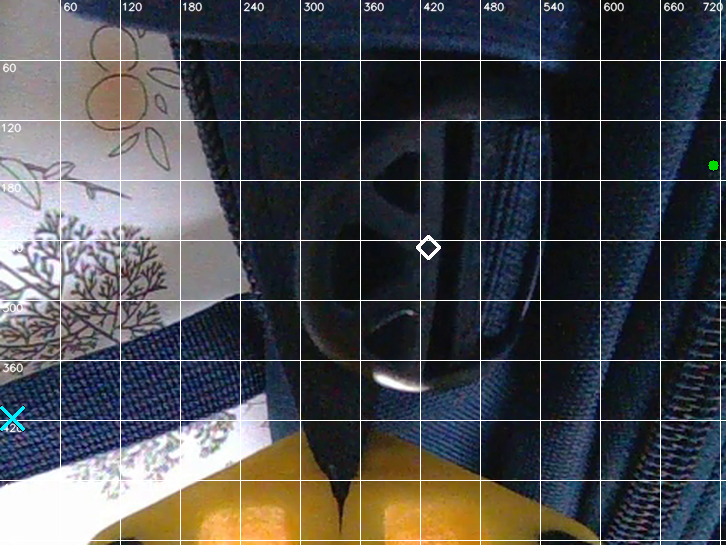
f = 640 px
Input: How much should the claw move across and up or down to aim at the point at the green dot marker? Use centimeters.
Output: Just 4.3 cm to the right and 4.7 cm up.
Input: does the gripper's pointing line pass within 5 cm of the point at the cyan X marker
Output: No
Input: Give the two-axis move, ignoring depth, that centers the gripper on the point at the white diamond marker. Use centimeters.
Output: Shift it 0.9 cm to the right and 4.1 cm up.
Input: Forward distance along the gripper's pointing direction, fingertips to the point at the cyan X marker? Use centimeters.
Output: Roughly 2.5 cm.
